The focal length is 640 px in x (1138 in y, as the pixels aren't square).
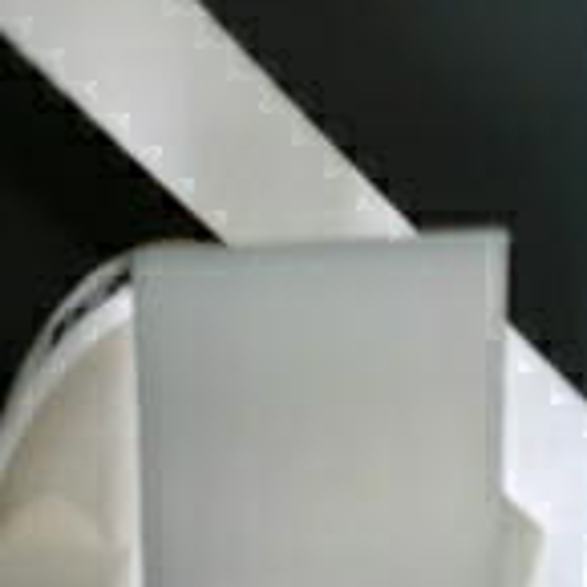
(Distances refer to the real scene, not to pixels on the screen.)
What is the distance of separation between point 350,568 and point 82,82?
74 mm

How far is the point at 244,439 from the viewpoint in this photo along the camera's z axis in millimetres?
71

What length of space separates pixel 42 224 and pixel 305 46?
2.65 inches

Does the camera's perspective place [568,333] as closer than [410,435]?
No

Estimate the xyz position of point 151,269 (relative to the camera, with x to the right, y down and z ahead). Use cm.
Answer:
(-1.5, -0.1, 6.9)

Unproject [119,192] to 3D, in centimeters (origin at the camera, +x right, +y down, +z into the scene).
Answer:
(-4.1, -1.3, 15.0)

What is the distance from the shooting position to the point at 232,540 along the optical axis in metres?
0.071

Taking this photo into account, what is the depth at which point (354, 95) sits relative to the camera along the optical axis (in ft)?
0.537

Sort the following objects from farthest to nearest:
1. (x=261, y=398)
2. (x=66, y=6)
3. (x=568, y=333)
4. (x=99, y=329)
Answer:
(x=568, y=333) → (x=99, y=329) → (x=66, y=6) → (x=261, y=398)

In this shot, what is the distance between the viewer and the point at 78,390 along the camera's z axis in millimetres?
150

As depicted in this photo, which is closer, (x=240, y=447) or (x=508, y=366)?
(x=240, y=447)

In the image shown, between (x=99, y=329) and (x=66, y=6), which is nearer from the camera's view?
(x=66, y=6)

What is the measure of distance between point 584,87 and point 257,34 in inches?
3.63

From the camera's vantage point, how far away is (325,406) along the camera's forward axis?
7.1cm

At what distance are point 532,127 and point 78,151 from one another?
0.389 feet

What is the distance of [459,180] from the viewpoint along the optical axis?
174 mm

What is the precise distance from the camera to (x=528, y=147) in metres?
0.178

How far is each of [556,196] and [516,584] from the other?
0.063 meters

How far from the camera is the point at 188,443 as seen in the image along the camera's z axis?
7.0 centimetres

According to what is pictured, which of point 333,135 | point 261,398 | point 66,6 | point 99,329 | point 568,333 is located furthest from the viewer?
point 568,333

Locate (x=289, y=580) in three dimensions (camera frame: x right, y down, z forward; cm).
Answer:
(0.0, 1.8, 7.2)

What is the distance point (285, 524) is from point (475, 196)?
0.119 m

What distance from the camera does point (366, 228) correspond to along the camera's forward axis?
0.446ft
